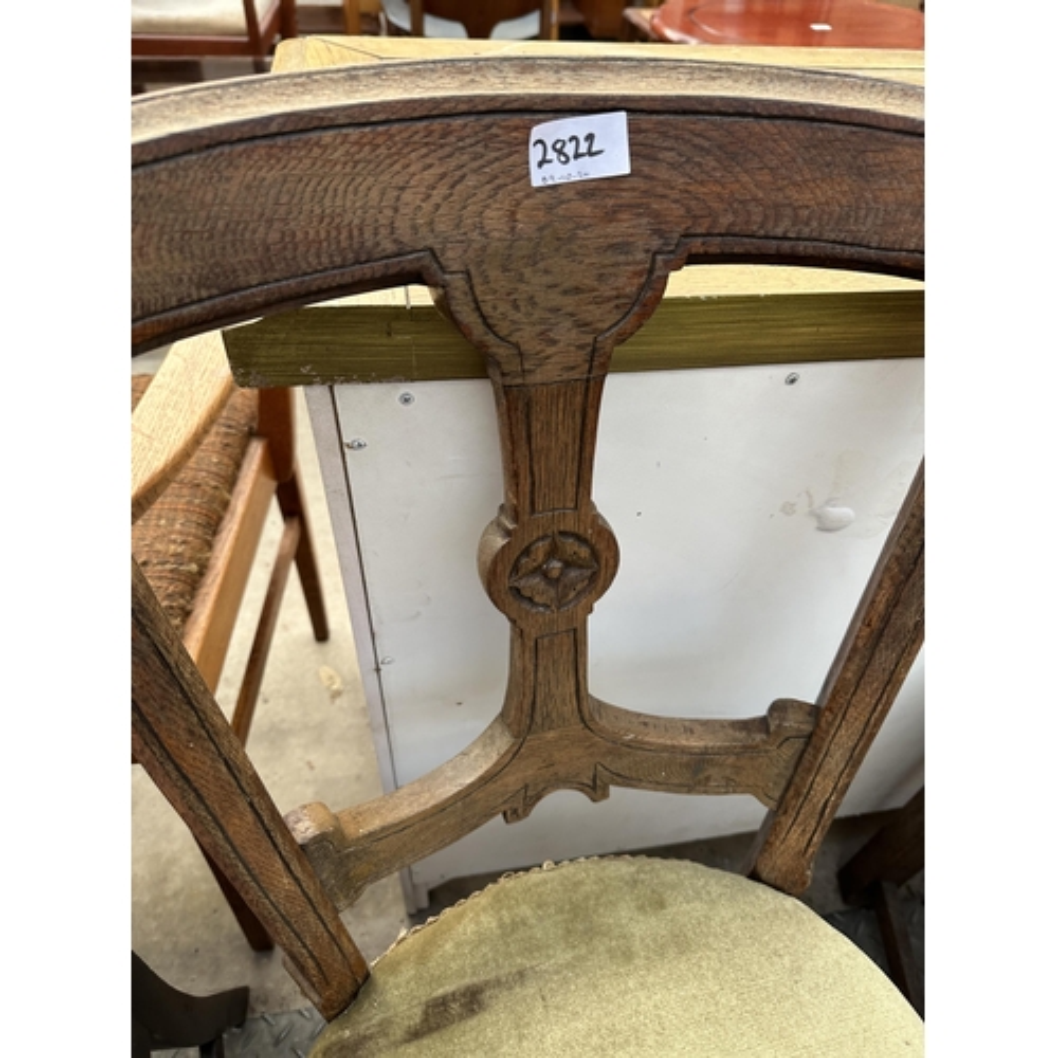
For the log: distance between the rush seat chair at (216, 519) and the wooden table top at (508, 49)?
54 centimetres

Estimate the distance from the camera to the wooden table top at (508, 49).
104 centimetres

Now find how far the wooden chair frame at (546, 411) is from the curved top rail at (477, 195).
13 centimetres

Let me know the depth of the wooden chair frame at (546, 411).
65 centimetres

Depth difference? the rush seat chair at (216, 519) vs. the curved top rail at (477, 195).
61 centimetres

